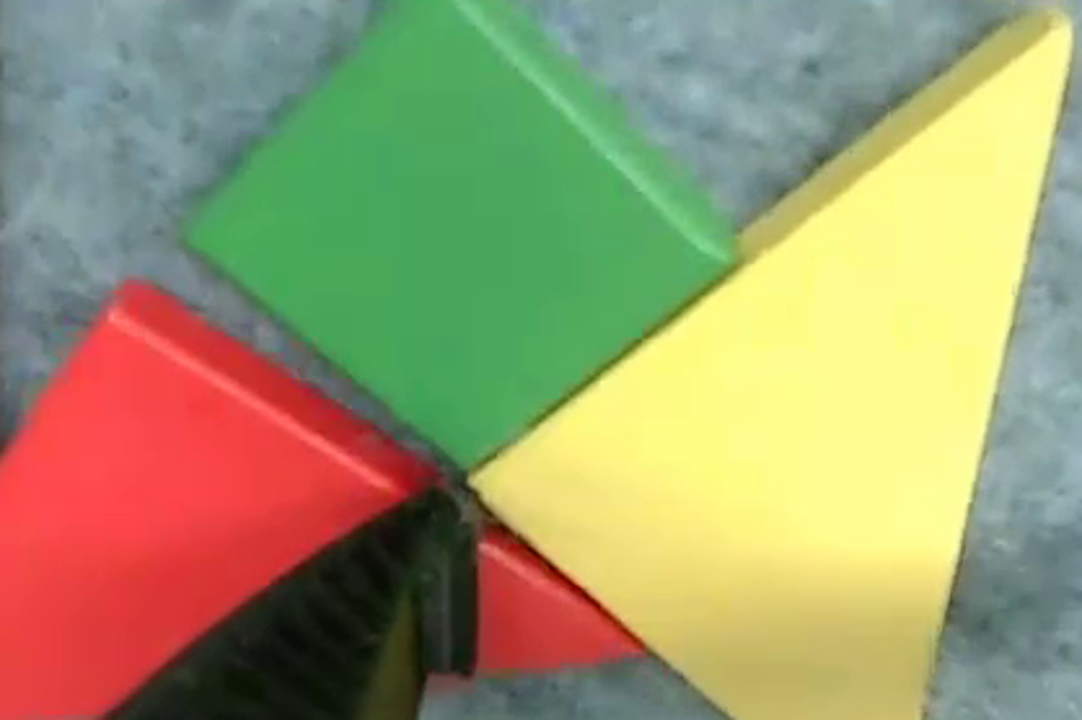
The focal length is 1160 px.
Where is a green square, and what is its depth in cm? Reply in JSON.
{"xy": [454, 205], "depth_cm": 9.8}
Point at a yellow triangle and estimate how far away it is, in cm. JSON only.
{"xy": [829, 454], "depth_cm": 10.9}
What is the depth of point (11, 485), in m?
0.12
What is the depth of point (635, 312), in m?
0.10
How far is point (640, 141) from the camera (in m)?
0.10
